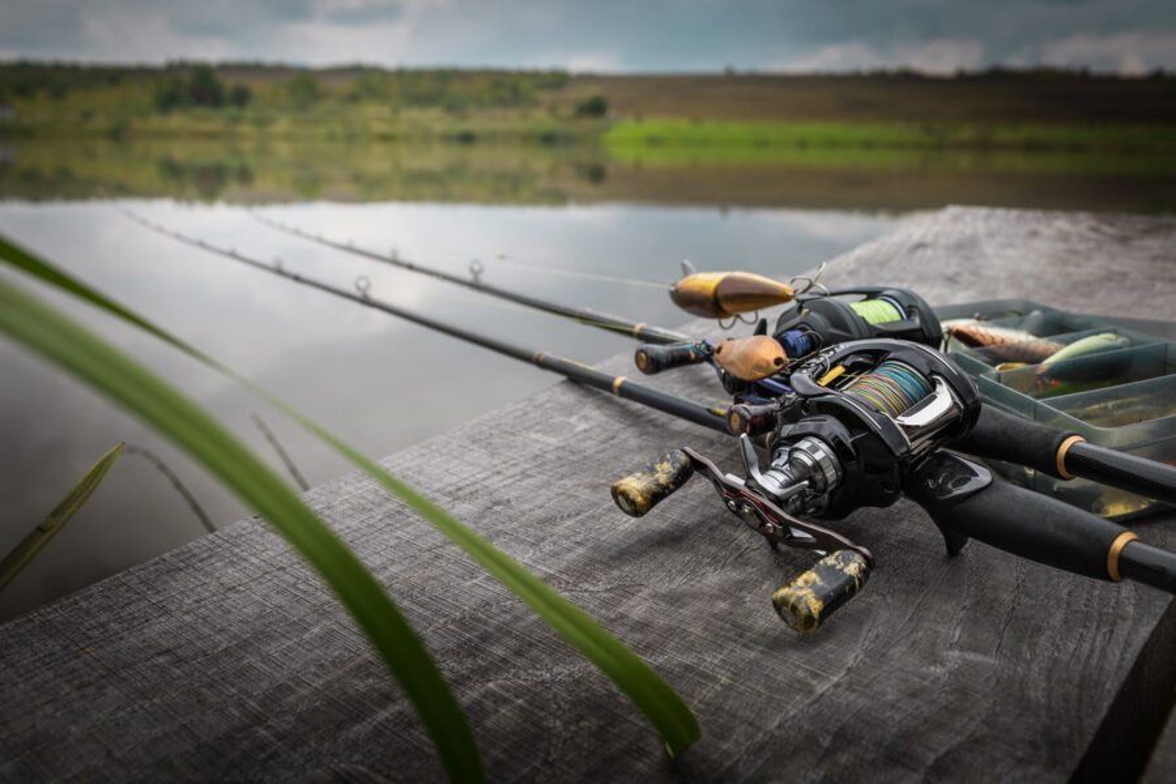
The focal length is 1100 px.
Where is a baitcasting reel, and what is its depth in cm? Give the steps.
Location: (801, 336)
Endpoints: (644, 373), (929, 307)
Size in pixels = sqrt((929 - 644)**2 + (373 - 307)**2) = 293 px
Real size ~ 12.1 cm
Distance from the camera = focal length * real size / size in pixels = 1100 * 12.1 / 293 = 45.4 cm
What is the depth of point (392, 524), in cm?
42.8
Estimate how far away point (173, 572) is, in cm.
39.1
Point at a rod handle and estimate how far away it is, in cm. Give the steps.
Location: (1021, 520)
Endpoints: (908, 481), (1172, 586)
Size in pixels = sqrt((1172 - 908)**2 + (586 - 481)**2) = 284 px
Real size ~ 8.6 cm
Distance from the camera = focal length * real size / size in pixels = 1100 * 8.6 / 284 = 33.3 cm
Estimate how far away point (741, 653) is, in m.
0.347
